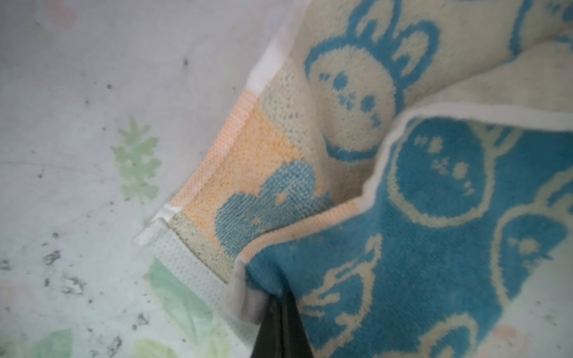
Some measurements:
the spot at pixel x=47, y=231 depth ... 9.6 centimeters
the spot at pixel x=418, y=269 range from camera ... 8.9 centimeters
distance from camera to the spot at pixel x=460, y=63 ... 8.4 centimeters
